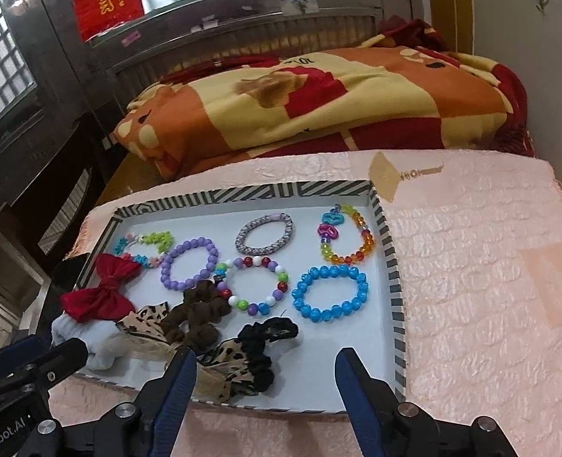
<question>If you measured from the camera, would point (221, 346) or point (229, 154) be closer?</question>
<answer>point (221, 346)</answer>
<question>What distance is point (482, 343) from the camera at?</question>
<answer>about 18.7 cm</answer>
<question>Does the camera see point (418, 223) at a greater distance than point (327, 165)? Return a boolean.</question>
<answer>false</answer>
